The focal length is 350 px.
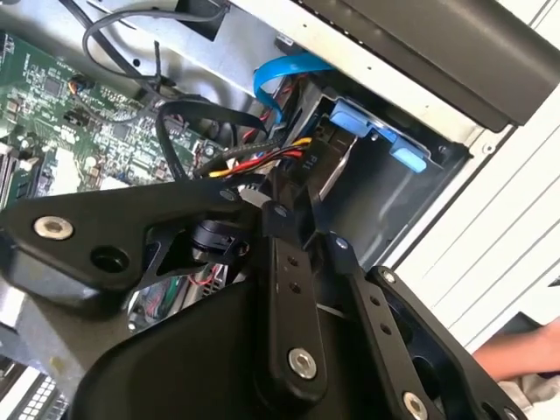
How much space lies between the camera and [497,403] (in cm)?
8.0

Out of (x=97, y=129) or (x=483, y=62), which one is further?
(x=97, y=129)

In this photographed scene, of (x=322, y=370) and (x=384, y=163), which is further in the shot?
(x=384, y=163)

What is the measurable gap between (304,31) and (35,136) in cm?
27.7

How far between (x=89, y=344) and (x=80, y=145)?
0.929 feet

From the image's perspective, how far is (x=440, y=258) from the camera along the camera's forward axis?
0.37 meters

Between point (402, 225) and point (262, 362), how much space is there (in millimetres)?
130

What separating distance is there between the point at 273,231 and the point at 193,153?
0.21 meters

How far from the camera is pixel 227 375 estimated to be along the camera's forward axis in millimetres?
64

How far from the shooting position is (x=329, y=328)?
0.286ft

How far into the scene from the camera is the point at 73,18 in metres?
0.27

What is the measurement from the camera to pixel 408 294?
112mm

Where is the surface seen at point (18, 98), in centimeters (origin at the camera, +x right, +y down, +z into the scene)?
(-21.3, -9.0, 28.1)

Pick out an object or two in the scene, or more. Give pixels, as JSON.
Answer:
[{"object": "flat blue wire", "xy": [280, 73]}]

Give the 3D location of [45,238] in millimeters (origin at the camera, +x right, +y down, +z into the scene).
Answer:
(-45, 6, 65)

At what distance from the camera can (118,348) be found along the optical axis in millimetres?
60

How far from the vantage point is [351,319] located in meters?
0.09

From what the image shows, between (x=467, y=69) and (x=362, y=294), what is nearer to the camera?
(x=362, y=294)
